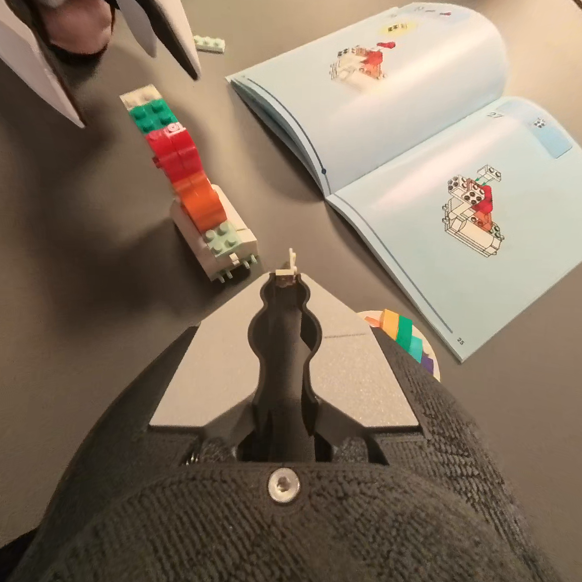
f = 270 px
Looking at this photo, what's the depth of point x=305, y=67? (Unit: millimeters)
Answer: about 190mm
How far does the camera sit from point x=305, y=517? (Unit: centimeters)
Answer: about 4cm
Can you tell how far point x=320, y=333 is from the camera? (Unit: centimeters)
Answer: about 9cm
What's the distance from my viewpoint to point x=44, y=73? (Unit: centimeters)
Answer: about 10cm
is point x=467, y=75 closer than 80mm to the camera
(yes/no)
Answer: no
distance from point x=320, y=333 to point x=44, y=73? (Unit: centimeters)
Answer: about 14cm
